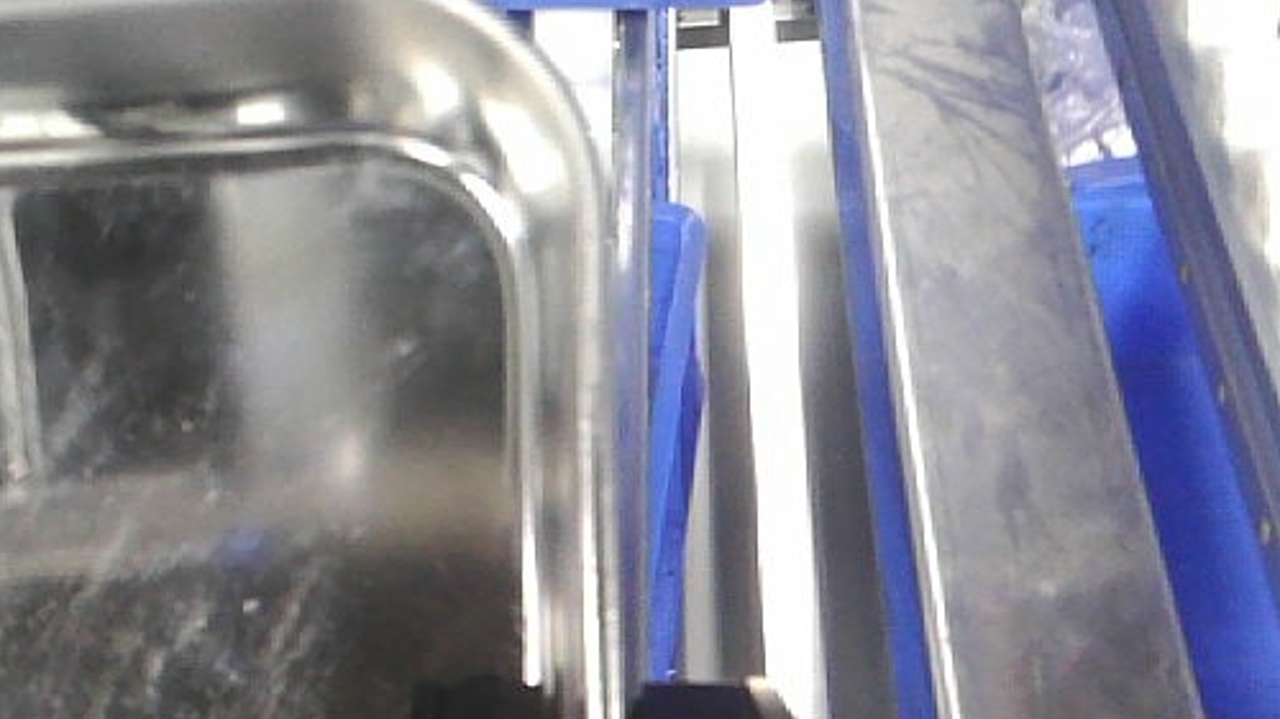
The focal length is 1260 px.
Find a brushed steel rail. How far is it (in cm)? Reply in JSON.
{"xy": [1007, 497], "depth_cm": 22.2}
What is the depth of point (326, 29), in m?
0.20
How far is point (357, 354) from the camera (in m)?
0.20
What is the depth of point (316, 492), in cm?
19.9
